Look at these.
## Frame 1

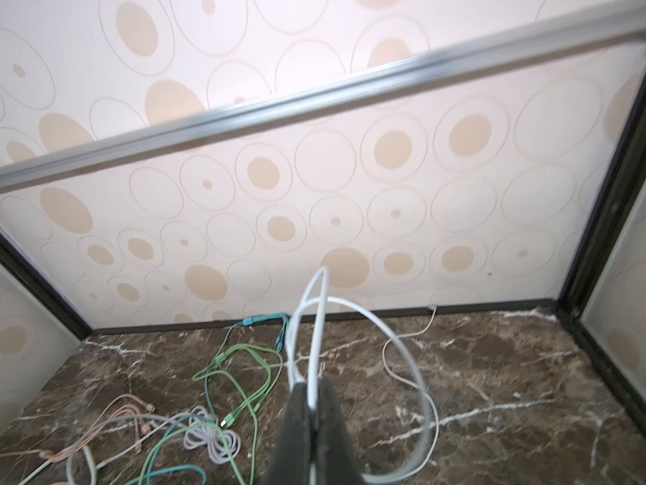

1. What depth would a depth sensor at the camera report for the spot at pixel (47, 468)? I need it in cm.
47.2 cm
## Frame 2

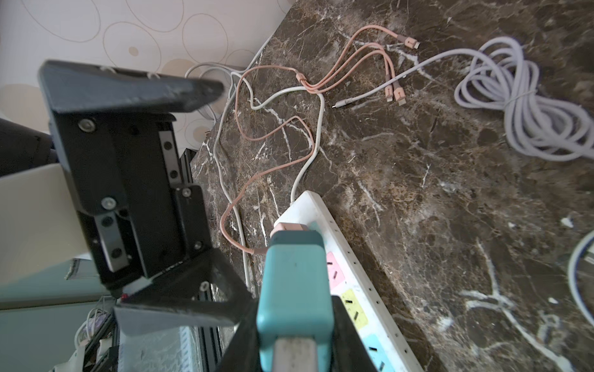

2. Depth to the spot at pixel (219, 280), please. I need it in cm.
14.1 cm
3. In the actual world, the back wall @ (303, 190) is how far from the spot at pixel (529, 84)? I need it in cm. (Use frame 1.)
35.3 cm
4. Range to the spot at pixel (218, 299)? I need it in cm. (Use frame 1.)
67.1 cm
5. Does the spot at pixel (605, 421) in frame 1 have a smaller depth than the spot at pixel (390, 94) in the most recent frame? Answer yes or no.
no
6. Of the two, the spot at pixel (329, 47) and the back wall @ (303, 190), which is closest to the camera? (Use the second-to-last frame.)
the spot at pixel (329, 47)
